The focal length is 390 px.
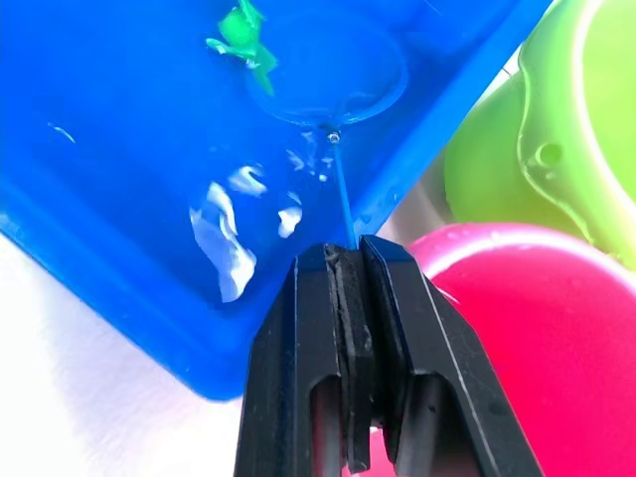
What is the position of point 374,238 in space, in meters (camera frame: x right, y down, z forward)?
(0.012, 0.001, 0.086)

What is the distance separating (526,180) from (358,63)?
0.339 feet

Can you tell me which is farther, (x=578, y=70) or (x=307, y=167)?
(x=307, y=167)

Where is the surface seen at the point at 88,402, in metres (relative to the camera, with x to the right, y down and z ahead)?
(-0.092, 0.068, 0.155)

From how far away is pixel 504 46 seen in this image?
147 mm

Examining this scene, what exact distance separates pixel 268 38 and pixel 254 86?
1.03 inches

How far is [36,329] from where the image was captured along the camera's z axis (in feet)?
0.509

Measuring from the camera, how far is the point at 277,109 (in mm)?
183

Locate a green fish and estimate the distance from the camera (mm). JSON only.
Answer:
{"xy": [242, 35], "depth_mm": 181}

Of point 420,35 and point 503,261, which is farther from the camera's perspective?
point 420,35

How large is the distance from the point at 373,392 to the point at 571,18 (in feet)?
0.437

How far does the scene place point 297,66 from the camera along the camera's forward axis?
189mm

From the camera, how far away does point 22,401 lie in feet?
0.495

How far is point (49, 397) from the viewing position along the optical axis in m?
0.153

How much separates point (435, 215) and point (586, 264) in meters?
0.083

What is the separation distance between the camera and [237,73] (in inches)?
7.18

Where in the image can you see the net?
[328, 66]

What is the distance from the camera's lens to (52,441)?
0.494 feet

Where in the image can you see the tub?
(118, 289)
